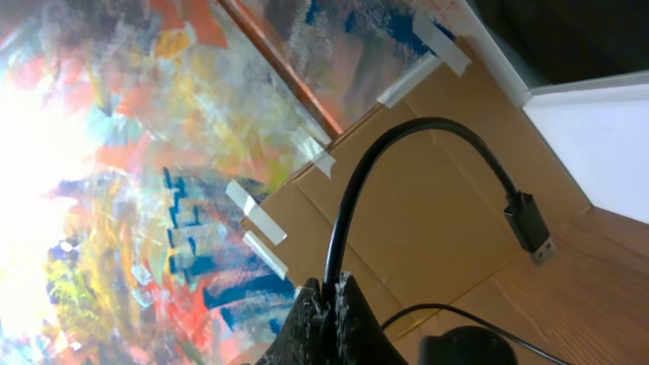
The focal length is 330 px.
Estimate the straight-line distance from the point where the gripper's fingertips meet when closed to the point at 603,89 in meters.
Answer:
0.772

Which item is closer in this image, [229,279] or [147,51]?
[147,51]

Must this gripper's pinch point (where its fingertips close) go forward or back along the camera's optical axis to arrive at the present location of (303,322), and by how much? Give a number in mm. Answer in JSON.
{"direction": "back", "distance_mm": 30}

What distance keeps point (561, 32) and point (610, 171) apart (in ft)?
1.111

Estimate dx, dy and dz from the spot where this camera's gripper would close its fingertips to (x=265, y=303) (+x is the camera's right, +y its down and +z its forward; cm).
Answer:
(-17.5, 34.7, 92.8)

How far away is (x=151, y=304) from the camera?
1043 mm

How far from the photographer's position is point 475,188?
0.913 metres

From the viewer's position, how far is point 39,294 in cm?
104.8

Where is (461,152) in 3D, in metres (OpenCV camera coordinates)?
(0.384, -0.078, 0.897)

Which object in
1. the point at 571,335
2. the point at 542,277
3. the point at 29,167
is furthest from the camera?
the point at 29,167

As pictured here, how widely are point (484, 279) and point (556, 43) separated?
64.2 centimetres

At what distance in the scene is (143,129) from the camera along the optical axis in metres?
0.944

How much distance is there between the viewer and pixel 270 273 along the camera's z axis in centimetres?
100.5

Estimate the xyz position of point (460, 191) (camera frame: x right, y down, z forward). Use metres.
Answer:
(0.389, 0.028, 0.916)

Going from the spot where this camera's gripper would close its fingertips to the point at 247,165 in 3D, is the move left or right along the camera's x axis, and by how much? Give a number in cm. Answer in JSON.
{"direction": "left", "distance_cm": 21.3}

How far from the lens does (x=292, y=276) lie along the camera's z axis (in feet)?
3.256

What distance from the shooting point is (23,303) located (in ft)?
3.458

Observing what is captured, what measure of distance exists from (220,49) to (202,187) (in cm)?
39.4

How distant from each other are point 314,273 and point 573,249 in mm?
689

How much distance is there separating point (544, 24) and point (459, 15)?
0.710 feet

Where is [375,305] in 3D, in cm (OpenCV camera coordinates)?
(16.3, 37.4, 98.7)

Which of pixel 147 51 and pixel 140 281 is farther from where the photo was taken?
pixel 140 281

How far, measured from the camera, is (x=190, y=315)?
1.043 m

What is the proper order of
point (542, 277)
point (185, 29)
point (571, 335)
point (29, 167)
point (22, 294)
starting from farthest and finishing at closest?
point (22, 294) → point (29, 167) → point (185, 29) → point (542, 277) → point (571, 335)

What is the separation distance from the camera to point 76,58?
3.002 ft

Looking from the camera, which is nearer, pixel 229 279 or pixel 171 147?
pixel 171 147

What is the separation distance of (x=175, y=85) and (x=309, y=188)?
0.474 meters
